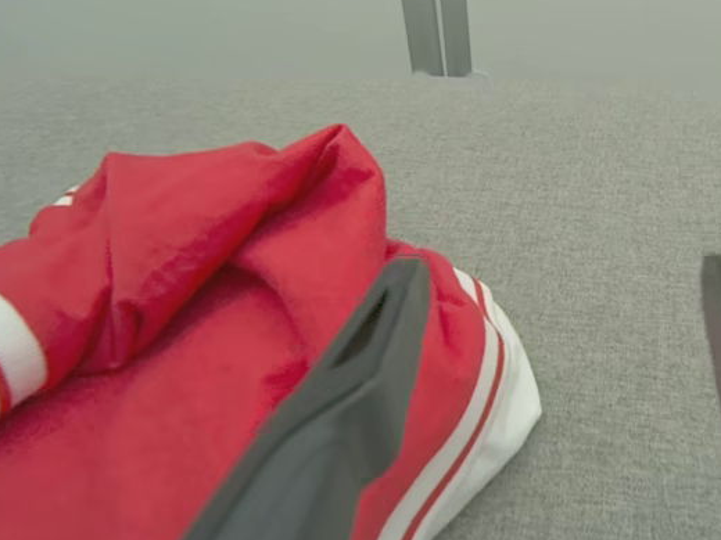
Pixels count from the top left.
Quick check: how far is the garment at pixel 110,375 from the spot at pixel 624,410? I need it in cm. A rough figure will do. 15 cm
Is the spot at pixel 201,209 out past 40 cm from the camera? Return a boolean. false
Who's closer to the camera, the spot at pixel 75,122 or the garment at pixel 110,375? the garment at pixel 110,375
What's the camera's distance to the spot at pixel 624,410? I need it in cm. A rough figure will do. 22 cm
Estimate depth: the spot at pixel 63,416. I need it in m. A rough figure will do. 0.21 m
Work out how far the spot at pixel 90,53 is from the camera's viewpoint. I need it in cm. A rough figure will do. 97 cm
